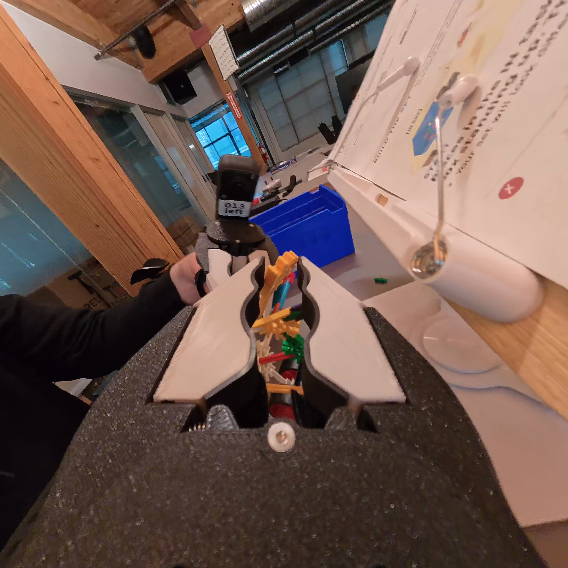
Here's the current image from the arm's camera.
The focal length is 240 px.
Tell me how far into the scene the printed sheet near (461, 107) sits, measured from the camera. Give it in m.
The camera is separated from the printed sheet near (461, 107) by 0.107 metres.
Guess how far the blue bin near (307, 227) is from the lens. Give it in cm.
From the lens, the blue bin near (307, 227) is about 41.0 centimetres away.
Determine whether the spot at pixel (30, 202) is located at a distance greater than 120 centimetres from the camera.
yes
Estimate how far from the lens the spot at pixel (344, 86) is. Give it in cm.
Looking through the camera, the spot at pixel (344, 86) is about 472.1 centimetres away.
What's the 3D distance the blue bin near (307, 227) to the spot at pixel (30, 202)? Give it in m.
Measured point to point, the blue bin near (307, 227) and the spot at pixel (30, 202) are 2.606 metres apart.
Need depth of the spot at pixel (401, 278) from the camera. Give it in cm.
The camera is separated from the spot at pixel (401, 278) by 33.8 centimetres.
